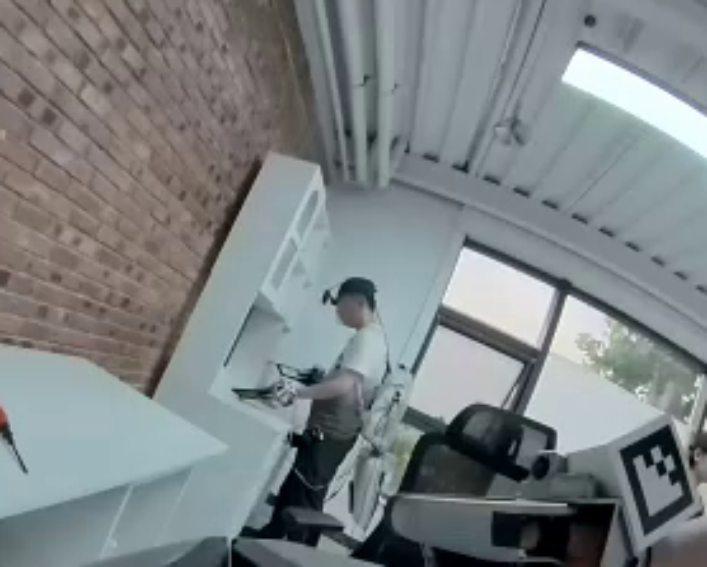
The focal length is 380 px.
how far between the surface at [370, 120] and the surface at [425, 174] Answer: 76 centimeters
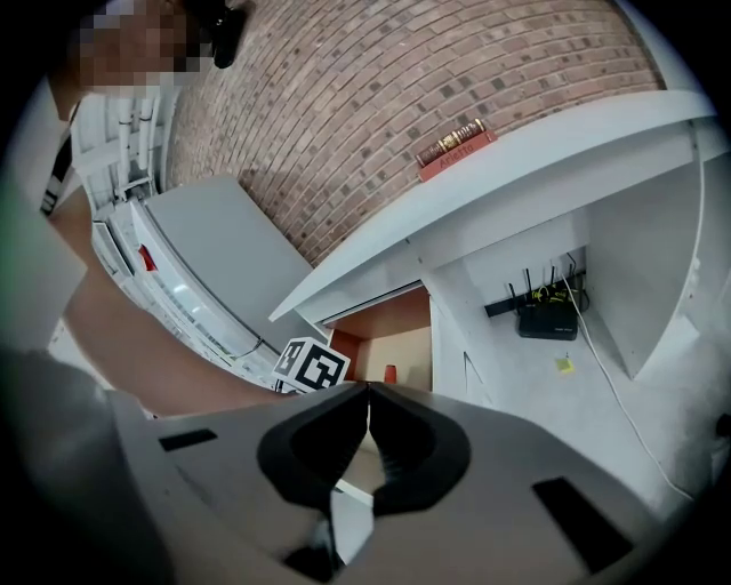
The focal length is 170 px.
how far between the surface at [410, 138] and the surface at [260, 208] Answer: 89 centimeters
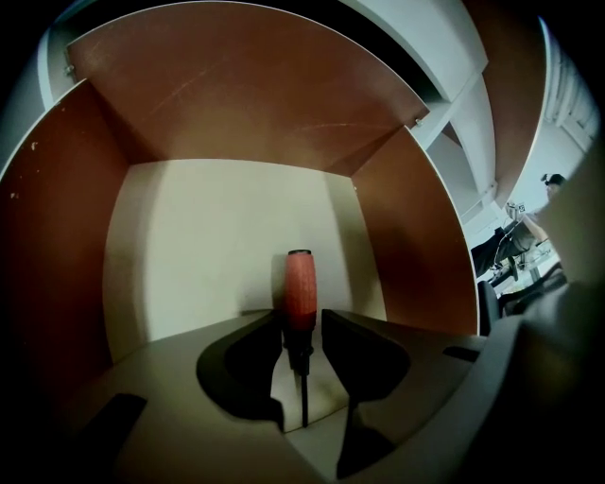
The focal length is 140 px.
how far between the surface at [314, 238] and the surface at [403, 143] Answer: 14 centimeters
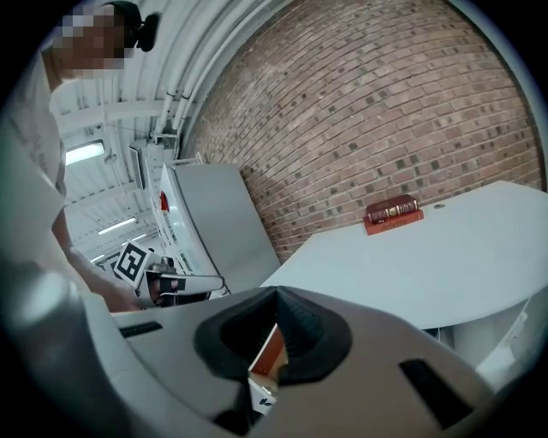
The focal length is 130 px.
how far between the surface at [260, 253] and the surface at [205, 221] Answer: 46 centimeters
